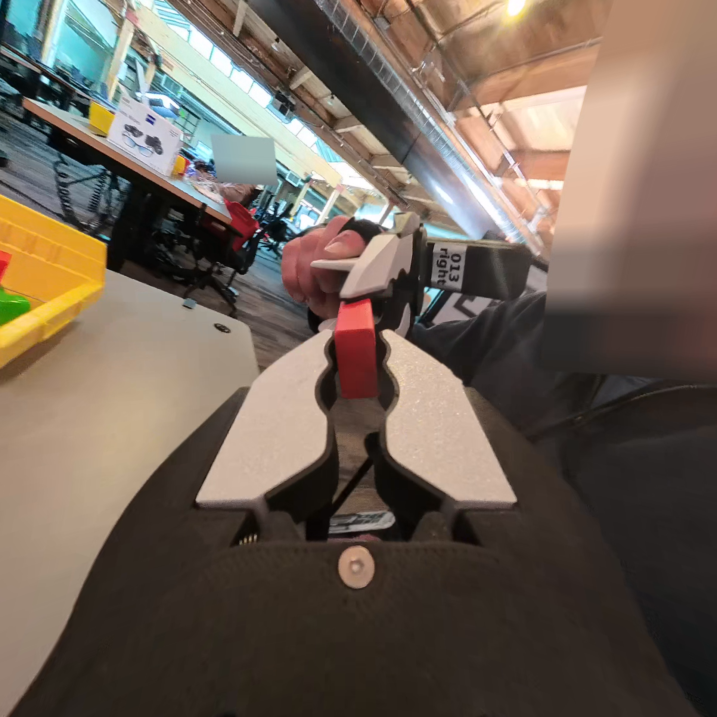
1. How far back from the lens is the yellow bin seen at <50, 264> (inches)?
About 15.0 in
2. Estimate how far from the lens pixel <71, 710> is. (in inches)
About 1.4 in
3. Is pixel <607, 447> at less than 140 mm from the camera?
No
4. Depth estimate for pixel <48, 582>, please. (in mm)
About 189 mm
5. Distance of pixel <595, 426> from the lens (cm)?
About 28.0 cm
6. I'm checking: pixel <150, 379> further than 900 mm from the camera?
No
